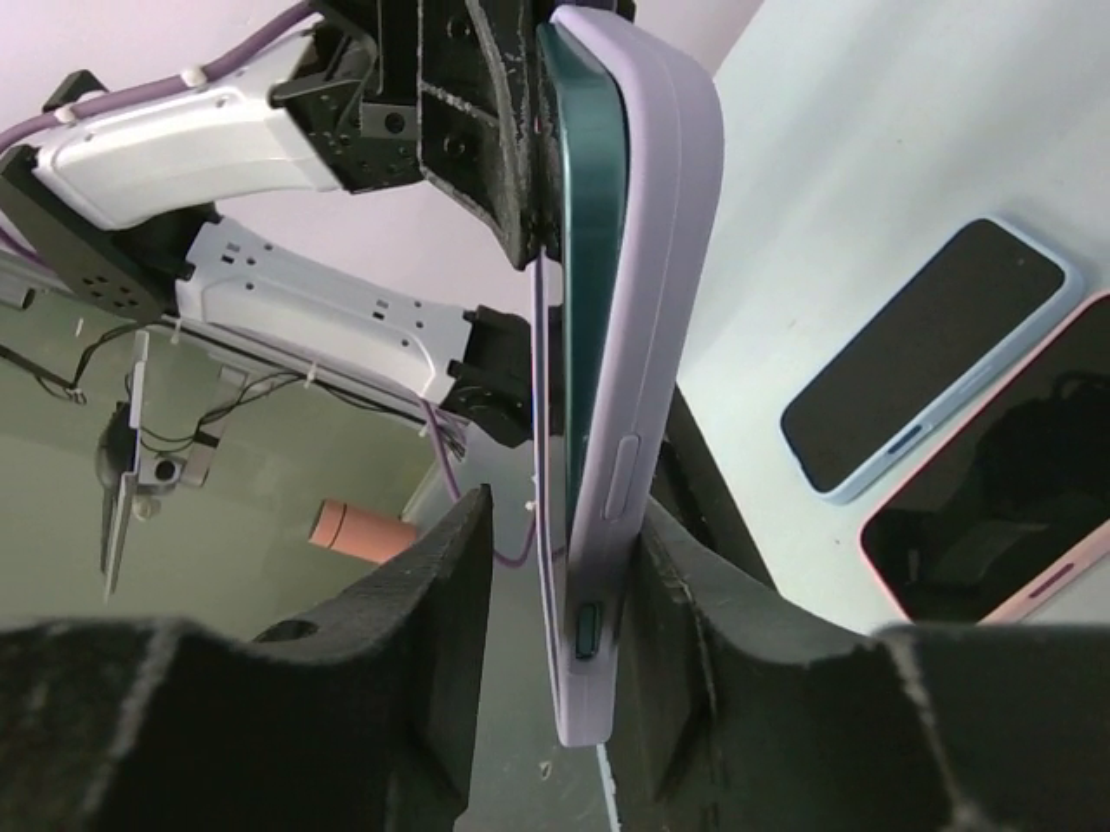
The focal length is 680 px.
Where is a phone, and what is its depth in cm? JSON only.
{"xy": [992, 293], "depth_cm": 30.2}
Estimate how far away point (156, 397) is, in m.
0.832
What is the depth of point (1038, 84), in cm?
33.6
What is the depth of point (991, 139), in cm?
34.8
